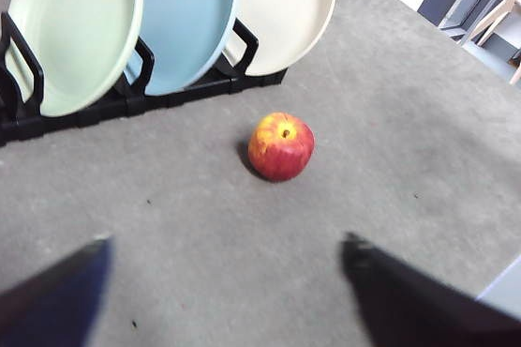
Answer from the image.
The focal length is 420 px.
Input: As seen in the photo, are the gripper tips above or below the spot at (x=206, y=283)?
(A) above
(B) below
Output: A
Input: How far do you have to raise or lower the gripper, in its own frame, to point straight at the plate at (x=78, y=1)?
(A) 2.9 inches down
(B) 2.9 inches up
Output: B
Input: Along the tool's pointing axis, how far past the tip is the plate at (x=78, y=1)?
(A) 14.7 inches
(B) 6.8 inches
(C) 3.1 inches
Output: A
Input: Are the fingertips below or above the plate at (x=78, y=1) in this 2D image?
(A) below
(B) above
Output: A
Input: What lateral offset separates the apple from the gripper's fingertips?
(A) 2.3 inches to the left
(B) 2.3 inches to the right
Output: B
